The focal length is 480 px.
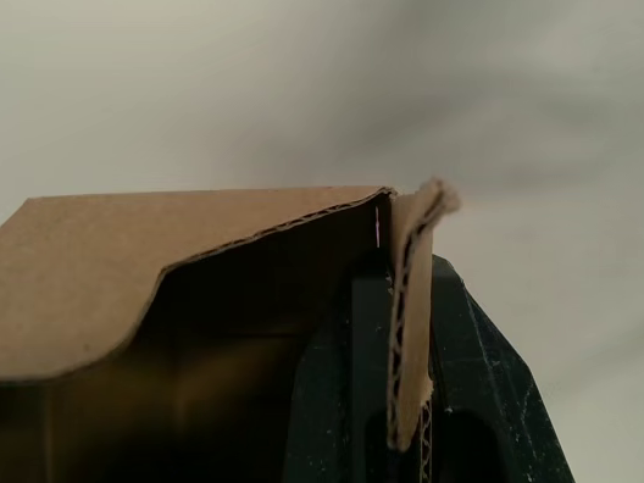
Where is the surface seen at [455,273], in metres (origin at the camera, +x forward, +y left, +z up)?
(0.074, -0.021, -0.005)

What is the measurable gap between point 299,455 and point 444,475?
0.019 meters

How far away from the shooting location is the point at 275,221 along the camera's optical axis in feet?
0.239

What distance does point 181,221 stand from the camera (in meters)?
0.072

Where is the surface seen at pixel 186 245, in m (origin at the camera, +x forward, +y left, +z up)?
(0.068, 0.019, 0.000)

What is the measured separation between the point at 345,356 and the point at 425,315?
0.013 m

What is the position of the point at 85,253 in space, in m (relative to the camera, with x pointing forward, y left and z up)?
(0.067, 0.032, -0.002)

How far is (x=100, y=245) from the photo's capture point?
0.225 ft

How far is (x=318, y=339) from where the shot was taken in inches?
2.73

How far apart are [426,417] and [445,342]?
10 millimetres

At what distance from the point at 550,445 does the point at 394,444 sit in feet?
0.062

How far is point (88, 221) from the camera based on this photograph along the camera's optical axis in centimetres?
7.4

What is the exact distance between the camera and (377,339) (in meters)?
0.066

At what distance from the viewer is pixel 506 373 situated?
6.3 cm

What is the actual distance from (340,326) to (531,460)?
29mm

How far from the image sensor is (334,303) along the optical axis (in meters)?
0.073

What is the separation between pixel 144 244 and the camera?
6.8cm
